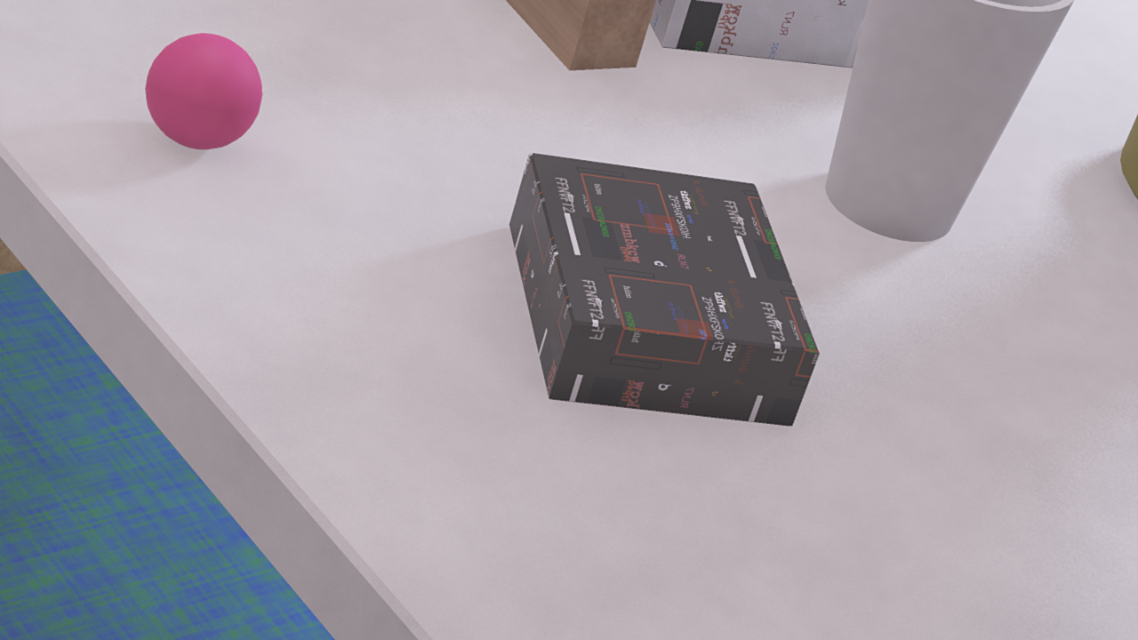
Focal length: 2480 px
Prompt: Tell me the distance from the viewpoint to the box at (659, 292).
Response: 72.8 cm, roughly.

Prompt: 200 cm — is the spot at (1030, 65) closer than that to the camera? Reply YES or NO.
Response: YES

Prompt: How far does the spot at (632, 158) lie from the point of view of this shot?
Response: Roughly 84.9 cm from the viewpoint.

Prompt: Depth to the ball at (204, 91), please.
Response: Looks like 76.0 cm.

Prompt: I'd like the distance from the camera to the spot at (746, 339).
Response: The spot at (746, 339) sits about 71.9 cm away.

Prompt: Tell me the distance from the camera to the spot at (339, 6).
Response: It's roughly 88.6 cm from the lens.

Prompt: Distance of the spot at (687, 395) from the lens?
Response: I'd estimate 72.6 cm.

Prompt: please estimate depth for the spot at (762, 180)
Response: Close to 85.9 cm.

